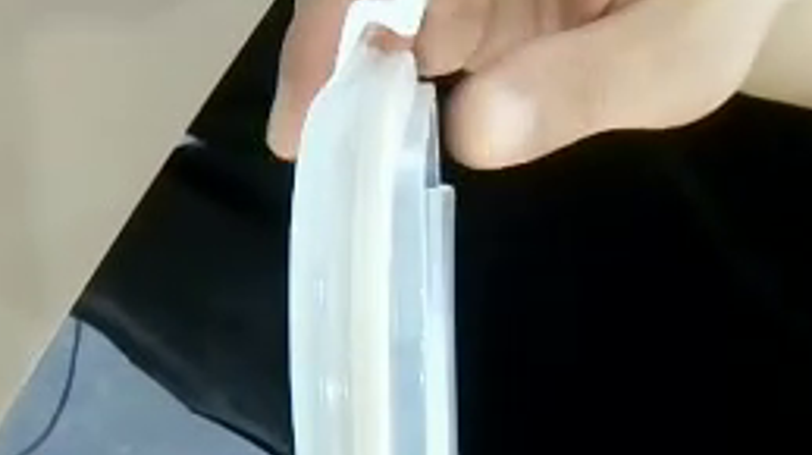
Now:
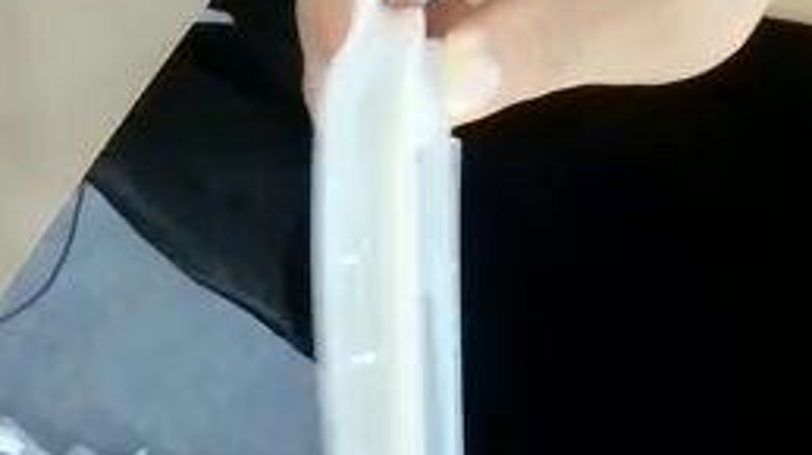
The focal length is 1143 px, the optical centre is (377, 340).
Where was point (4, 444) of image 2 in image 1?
out of view
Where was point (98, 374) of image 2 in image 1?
out of view
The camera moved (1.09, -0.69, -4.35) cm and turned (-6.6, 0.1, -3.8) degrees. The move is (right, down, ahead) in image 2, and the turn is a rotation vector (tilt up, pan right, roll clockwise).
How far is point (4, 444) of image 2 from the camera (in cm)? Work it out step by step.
In image 1: out of view, so can't triangulate
Depth ~ 167.4 cm
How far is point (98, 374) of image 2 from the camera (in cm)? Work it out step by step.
In image 1: out of view, so can't triangulate
Depth ~ 183.6 cm
